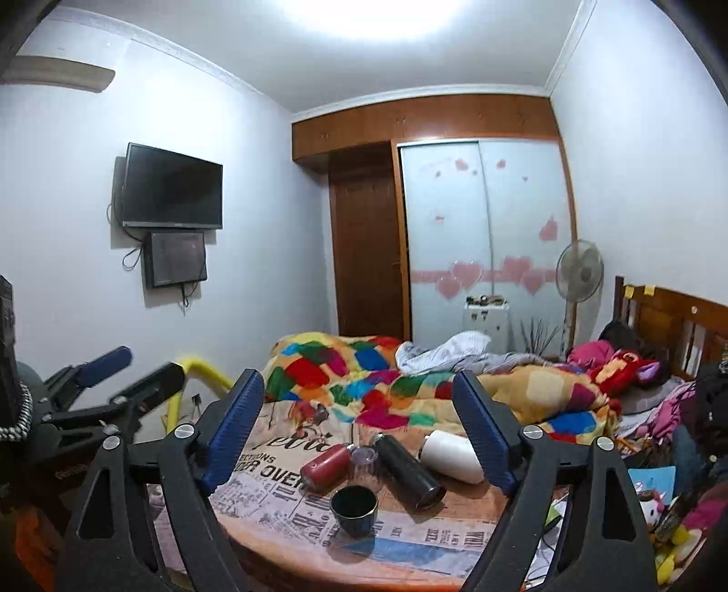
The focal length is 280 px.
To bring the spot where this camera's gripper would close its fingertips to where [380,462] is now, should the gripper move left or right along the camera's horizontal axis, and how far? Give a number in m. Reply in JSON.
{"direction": "right", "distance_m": 0.047}

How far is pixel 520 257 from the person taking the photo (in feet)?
6.57

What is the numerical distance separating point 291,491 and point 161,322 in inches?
48.37

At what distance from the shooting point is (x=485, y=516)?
0.34 meters

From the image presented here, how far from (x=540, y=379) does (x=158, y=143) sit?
81.15 inches

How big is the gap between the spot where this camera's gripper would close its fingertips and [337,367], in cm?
106.9

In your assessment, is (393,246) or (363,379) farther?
(393,246)

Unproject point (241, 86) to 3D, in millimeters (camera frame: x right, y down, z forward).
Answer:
(-910, -1714, 1621)

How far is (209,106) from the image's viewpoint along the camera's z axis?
1.40 metres

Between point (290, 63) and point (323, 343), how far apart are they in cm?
200.5

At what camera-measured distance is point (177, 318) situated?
1.36 meters

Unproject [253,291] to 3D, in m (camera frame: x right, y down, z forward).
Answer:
(-0.769, -0.075, 2.027)

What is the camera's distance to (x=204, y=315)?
156.4cm

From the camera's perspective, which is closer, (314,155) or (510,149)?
(510,149)

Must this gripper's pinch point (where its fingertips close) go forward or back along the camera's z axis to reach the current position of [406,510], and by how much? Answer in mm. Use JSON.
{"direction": "forward", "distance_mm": 268}

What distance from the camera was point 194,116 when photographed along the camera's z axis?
1308mm

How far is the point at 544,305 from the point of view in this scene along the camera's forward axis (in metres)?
1.96

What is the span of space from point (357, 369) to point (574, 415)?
910mm

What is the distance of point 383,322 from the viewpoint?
3121 millimetres

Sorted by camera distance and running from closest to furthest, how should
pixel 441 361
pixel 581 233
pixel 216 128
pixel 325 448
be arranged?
1. pixel 325 448
2. pixel 441 361
3. pixel 216 128
4. pixel 581 233

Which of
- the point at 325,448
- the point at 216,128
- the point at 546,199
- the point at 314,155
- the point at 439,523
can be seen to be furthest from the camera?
the point at 314,155

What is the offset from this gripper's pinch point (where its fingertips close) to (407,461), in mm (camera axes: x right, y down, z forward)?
(96, 263, 330)

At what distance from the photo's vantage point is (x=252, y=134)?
6.241ft

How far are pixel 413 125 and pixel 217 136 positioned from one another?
5.291ft

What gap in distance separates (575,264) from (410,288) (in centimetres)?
137.6

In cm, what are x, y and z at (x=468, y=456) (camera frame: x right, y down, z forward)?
(20.6, 28.1, 42.5)

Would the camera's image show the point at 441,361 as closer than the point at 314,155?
Yes
